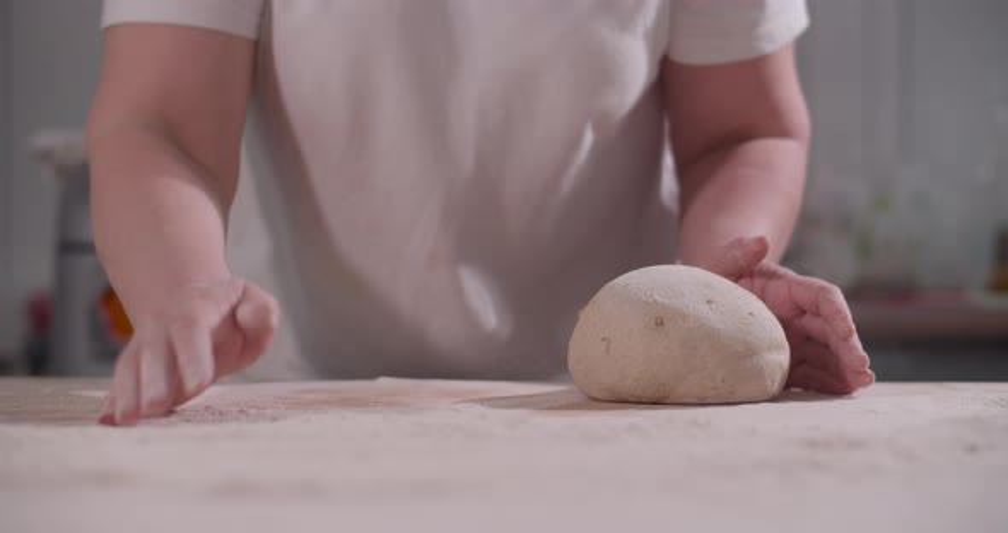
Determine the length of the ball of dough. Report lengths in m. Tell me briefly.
A ruler laid along the ball of dough would read about 0.18m.
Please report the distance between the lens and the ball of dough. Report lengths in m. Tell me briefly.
The distance from the camera to the ball of dough is 1.48m.
